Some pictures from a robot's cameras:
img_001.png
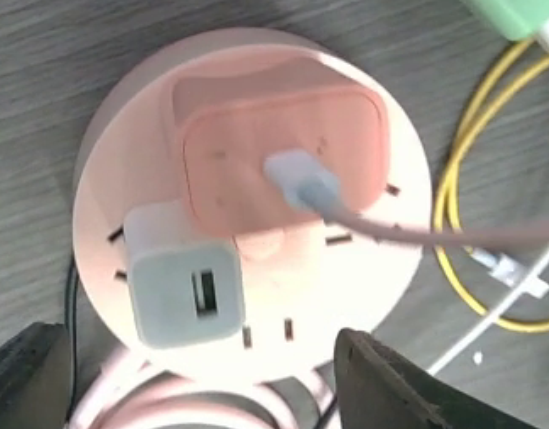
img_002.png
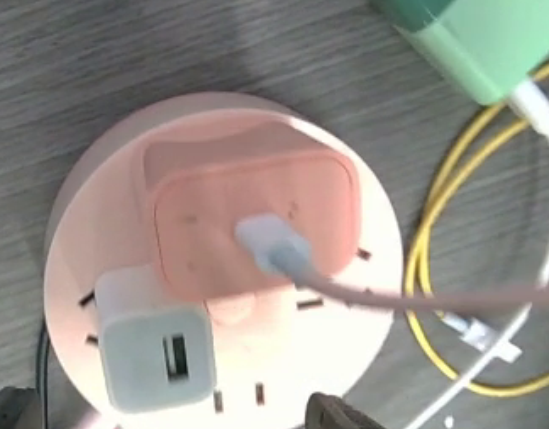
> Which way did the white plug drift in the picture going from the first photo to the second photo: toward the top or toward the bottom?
toward the bottom
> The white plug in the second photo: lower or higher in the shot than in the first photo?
lower
